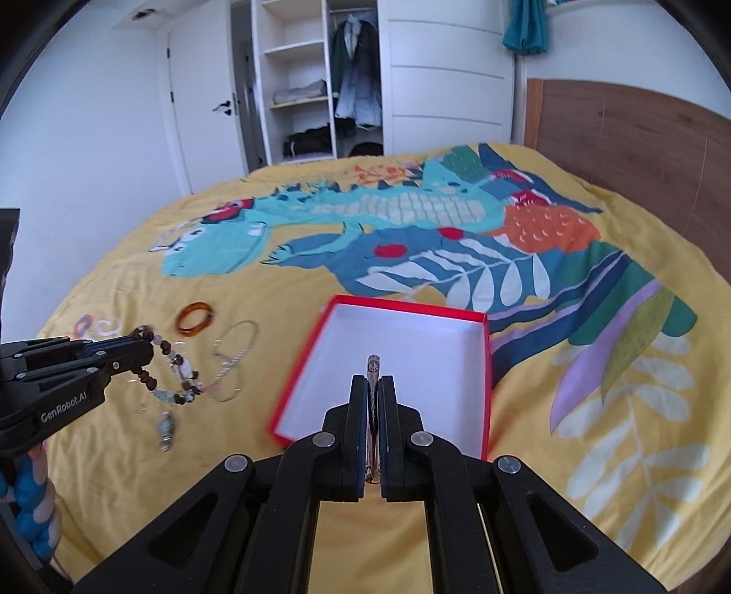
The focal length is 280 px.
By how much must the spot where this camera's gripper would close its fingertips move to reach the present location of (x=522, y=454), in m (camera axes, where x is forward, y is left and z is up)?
(0.096, -0.148, -0.105)

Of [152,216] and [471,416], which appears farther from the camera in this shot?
[152,216]

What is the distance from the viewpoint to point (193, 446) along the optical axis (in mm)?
259

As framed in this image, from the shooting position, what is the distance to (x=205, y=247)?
615 mm

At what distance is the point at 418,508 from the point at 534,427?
0.474 feet

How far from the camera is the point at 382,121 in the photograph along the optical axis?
4.165 feet

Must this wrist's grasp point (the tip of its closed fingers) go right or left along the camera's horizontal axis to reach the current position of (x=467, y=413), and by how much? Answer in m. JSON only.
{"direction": "right", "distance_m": 0.101}

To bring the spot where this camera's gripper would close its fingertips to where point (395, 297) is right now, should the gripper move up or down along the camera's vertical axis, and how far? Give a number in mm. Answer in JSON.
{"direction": "up", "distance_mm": 58}

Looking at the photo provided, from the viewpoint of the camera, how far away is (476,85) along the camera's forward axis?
1.085m

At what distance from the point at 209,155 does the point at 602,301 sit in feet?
7.787

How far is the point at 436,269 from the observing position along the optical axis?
458 millimetres

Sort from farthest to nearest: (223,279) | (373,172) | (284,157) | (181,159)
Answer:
(181,159) > (284,157) > (373,172) > (223,279)

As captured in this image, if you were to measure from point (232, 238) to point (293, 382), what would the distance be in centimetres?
51.2

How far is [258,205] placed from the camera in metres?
0.774

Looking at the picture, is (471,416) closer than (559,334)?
Yes

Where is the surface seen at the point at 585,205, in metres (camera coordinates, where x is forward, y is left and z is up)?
(0.472, -0.486, 0.243)

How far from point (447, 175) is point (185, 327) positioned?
2.955 feet

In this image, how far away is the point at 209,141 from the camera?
1.558m

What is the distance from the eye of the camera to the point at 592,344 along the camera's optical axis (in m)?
0.299

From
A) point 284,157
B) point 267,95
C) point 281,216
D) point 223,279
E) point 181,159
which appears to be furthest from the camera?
point 181,159

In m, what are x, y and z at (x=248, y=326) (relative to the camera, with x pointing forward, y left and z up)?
(0.403, 0.189, -0.021)

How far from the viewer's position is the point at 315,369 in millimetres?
340

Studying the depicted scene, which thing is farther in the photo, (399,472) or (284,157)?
(284,157)

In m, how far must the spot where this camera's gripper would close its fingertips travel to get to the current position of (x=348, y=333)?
0.252

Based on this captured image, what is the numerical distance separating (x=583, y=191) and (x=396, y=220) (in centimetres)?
54.9

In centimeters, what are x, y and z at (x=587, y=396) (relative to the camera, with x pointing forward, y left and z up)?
(25.2, -25.5, -10.0)

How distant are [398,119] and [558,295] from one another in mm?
1343
